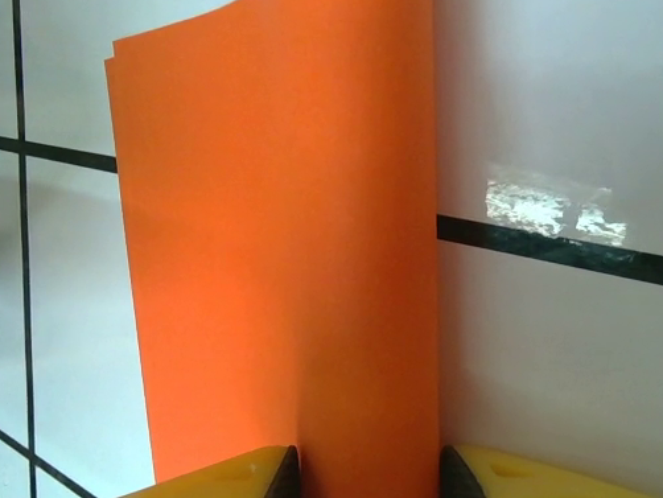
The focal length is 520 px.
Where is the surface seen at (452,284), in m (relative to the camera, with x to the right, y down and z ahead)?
(0.020, 0.006, 0.085)

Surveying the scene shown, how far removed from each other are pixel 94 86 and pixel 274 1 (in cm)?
7.3

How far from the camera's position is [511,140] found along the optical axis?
0.255 ft

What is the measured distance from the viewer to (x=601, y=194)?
7.1 cm

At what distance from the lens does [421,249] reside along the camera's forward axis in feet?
0.251

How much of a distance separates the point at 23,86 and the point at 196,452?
11.1cm

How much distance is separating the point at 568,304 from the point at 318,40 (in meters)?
0.052

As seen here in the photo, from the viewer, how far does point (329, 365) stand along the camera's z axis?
0.079 meters

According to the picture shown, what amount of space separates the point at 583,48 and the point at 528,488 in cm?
6.1

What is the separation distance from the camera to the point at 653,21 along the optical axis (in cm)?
6.6

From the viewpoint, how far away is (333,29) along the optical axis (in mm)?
72

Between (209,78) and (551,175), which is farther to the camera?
(209,78)

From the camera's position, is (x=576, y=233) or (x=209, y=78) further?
(x=209, y=78)

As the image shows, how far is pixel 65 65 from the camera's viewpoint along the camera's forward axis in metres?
0.139

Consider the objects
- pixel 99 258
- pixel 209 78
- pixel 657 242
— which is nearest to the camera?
pixel 657 242

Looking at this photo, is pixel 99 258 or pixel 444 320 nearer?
pixel 444 320

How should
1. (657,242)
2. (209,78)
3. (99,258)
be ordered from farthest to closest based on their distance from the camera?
(99,258), (209,78), (657,242)

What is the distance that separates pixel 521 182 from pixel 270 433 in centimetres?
7.1

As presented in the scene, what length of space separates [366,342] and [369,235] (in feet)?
0.051

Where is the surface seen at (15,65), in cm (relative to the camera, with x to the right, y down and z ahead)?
(-8.7, -5.1, 15.2)

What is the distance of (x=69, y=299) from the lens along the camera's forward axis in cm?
15.0

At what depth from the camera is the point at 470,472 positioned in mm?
74

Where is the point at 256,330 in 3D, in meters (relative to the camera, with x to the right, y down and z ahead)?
(-0.015, 0.017, 0.107)
